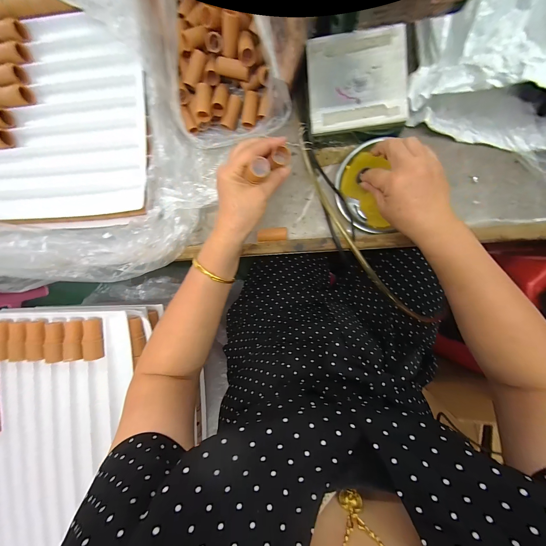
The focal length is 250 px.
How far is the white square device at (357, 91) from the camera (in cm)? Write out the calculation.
Endpoints: (357, 30), (357, 141)
True size ≈ 15.0 cm
Size in the image = 141 − 30 = 111 px
Distance = focal length × true size ÷ size in the image = 250 × 15.0 ÷ 111 = 33.8 cm
